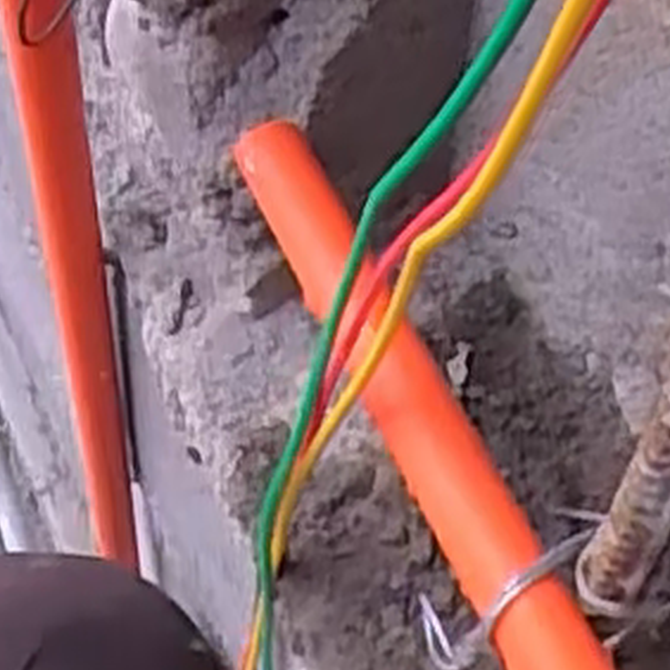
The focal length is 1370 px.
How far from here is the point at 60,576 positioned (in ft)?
1.88

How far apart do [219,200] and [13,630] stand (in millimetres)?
222

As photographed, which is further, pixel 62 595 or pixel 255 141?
pixel 62 595

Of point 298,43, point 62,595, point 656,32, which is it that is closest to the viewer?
point 656,32

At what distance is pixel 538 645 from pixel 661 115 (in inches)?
4.76

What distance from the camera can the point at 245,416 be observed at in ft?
1.45

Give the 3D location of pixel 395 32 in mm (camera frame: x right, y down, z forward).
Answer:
(16, -81, 364)

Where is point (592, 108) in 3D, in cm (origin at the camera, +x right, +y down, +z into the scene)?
(6.3, -5.6, 33.9)

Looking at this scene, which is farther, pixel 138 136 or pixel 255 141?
pixel 138 136

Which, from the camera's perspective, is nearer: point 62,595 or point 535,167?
point 535,167

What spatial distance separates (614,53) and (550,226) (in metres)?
0.08

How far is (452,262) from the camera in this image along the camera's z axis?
0.43 metres

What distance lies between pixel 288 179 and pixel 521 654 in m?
0.14

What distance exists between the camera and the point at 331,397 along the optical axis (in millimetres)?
331

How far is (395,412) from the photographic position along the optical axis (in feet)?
1.09

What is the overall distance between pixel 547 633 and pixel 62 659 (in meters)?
0.28

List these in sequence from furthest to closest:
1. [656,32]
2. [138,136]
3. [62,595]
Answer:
[62,595] > [138,136] > [656,32]

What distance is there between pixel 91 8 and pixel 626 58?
0.22 metres

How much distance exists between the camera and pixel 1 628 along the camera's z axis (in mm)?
536

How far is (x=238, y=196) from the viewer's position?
400 mm

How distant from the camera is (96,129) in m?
0.51

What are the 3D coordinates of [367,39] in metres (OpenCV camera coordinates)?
(0.009, -0.080, 0.364)

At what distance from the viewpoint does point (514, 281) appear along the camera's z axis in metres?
0.42
